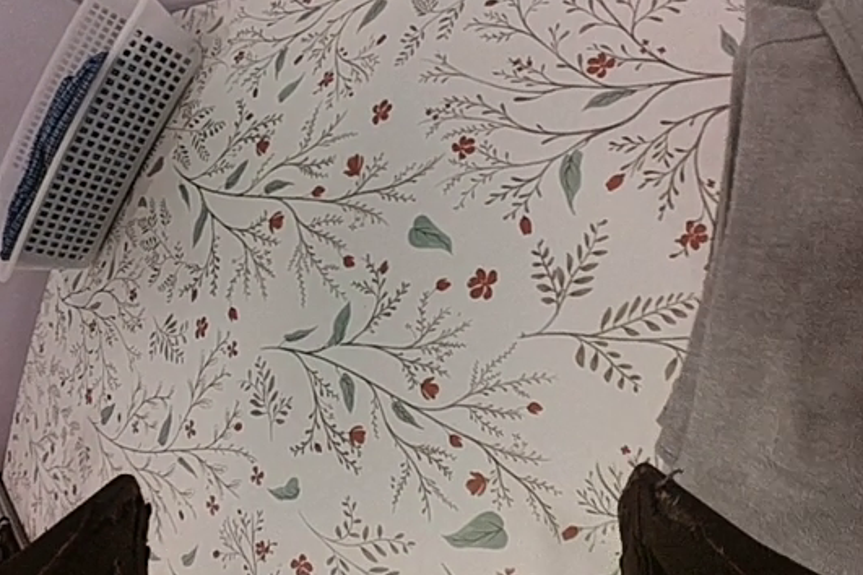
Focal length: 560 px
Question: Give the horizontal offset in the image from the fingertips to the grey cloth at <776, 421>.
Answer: Right by 10.5 centimetres.

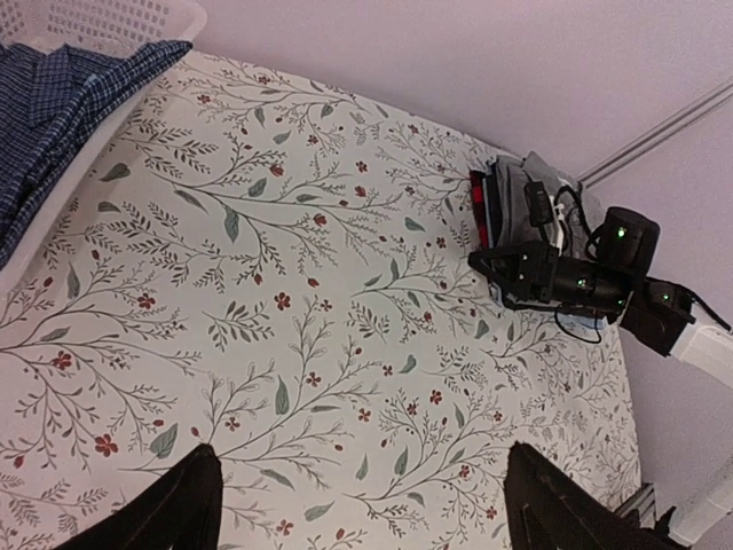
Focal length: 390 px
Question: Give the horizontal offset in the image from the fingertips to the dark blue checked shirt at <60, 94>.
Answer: Left by 30.2 centimetres.

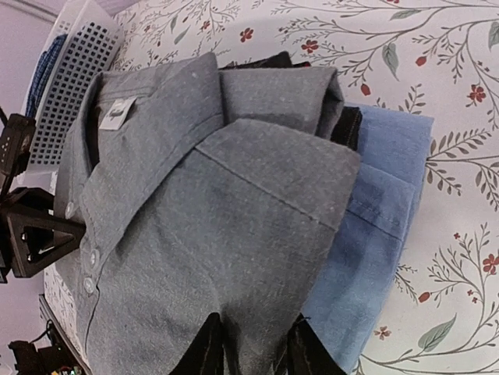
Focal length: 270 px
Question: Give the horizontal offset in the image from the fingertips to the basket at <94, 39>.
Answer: Left by 24.6 centimetres.

